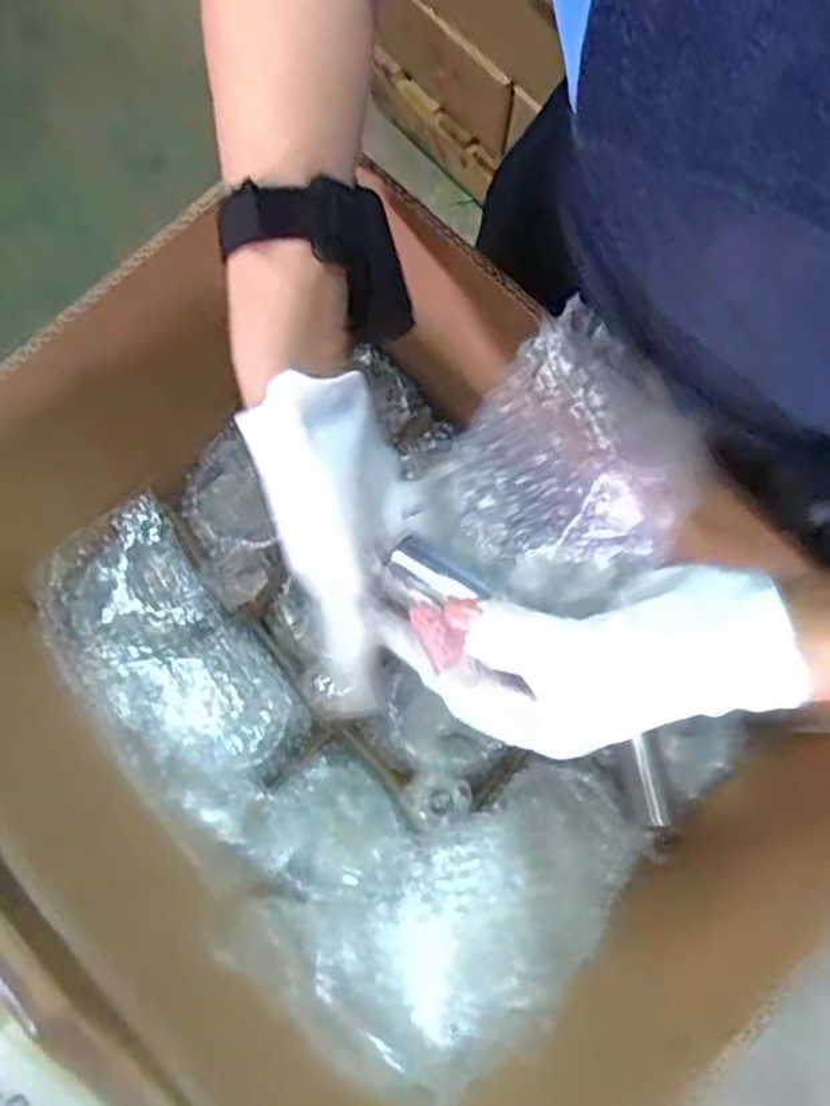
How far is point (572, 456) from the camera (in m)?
0.304
